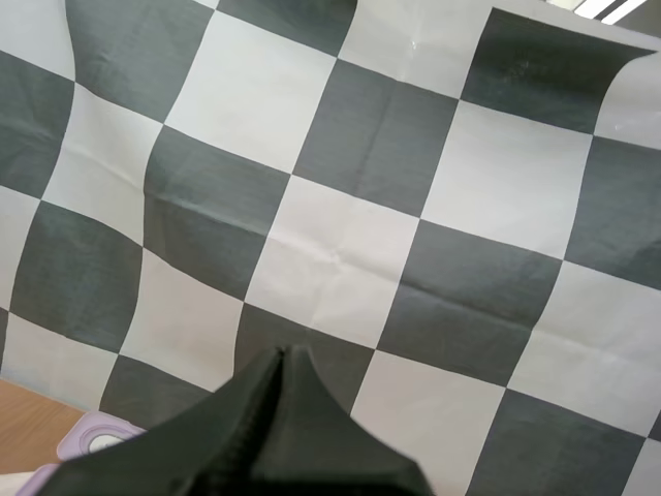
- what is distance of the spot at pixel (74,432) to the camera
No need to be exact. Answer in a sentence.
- I'd estimate 37cm.
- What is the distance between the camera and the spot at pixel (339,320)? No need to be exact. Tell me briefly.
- Looks like 45cm.
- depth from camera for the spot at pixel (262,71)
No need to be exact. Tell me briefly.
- 47cm, roughly.
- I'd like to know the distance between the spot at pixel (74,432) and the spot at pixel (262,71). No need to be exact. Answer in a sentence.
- I get 43cm.
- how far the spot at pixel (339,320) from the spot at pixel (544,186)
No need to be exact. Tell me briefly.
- Best guess: 27cm.
